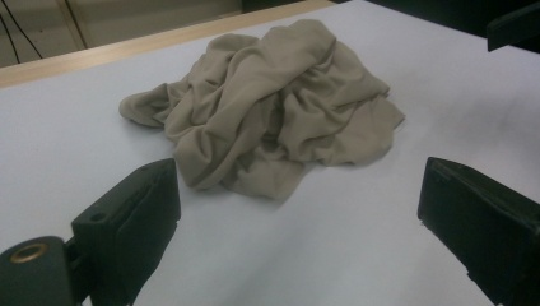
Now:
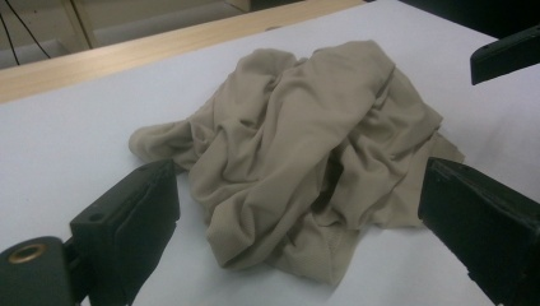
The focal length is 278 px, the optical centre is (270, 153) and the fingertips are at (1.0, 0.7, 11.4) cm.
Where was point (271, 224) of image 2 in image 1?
[225, 150]
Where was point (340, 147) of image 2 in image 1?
[283, 95]
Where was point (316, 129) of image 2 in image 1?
[259, 77]
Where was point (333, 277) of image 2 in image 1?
[276, 190]
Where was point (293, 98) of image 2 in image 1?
[246, 61]
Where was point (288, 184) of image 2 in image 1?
[235, 114]
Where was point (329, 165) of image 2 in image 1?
[277, 112]
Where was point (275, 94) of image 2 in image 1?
[233, 60]
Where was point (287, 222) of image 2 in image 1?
[237, 148]
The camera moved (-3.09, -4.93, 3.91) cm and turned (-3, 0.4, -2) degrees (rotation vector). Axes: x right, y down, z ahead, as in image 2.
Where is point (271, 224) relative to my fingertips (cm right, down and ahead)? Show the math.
In image 1: (225, 150)
Lens distortion: small
Corrected for the turn = (225, 150) rotated by (3, -0.4, 2) degrees = (223, 134)
Disparity in y = 134 - 224 = -90 px
Pixels from centre = 134 - 153 = -19 px
Depth = (focal length * move down - pixels from centre * move ahead) / disparity = (278 * (-4.93) - (-19) * 3.91) / (-90) = (-1370.54 - (-74.29)) / (-90) = -1296.25 / (-90) = 14.4 cm
Right of the camera = (x - centre x) * depth / focal length = (271 - 270) * 14.4 / 278 = 0.1 cm
Down from the camera = (y - centre y) * depth / focal length = (224 - 153) * 14.4 / 278 = 3.7 cm
From the fingertips = (right, down, depth) - fingertips = (0.1, 3.7, 14.4) - (1.0, 0.7, 11.4) = (-0.9, 3.0, 3.0) cm
Is that point where the fingertips would close? no
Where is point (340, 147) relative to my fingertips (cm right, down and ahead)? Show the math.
In image 1: (283, 95)
Lens distortion: small
Corrected for the turn = (283, 95) rotated by (3, -0.4, 2) degrees = (284, 80)
Disparity in y = 80 - 147 = -67 px
Pixels from centre = 80 - 153 = -73 px
Depth = (focal length * move down - pixels from centre * move ahead) / disparity = (278 * (-4.93) - (-73) * 3.91) / (-67) = (-1370.54 - (-285.43)) / (-67) = -1085.11 / (-67) = 16.2 cm
Right of the camera = (x - centre x) * depth / focal length = (340 - 270) * 16.2 / 278 = 4.1 cm
Down from the camera = (y - centre y) * depth / focal length = (147 - 153) * 16.2 / 278 = -0.3 cm
From the fingertips = (right, down, depth) - fingertips = (4.1, -0.3, 16.2) - (1.0, 0.7, 11.4) = (3.1, -1.0, 4.8) cm
Is that point where the fingertips would close? no
